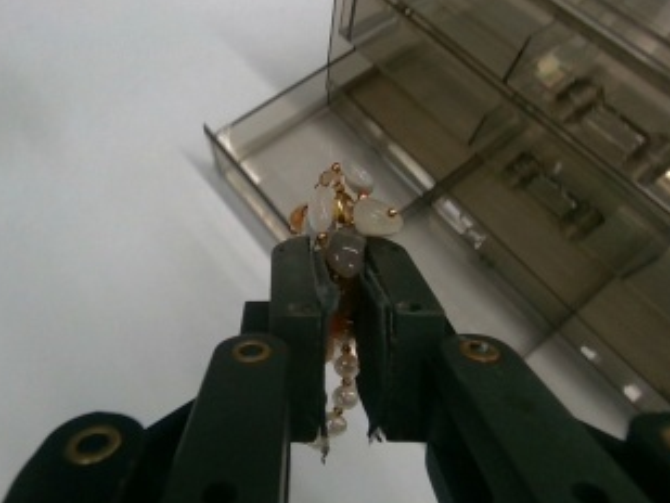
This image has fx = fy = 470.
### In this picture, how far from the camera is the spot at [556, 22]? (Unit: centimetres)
14.0 centimetres

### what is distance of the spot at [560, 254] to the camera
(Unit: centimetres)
21.7 centimetres

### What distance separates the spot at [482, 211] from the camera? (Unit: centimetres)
22.2 centimetres

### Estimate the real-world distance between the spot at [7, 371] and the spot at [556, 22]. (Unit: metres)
0.227 metres

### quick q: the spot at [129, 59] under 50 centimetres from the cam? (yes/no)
yes

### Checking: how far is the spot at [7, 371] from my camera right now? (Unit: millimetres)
176 millimetres

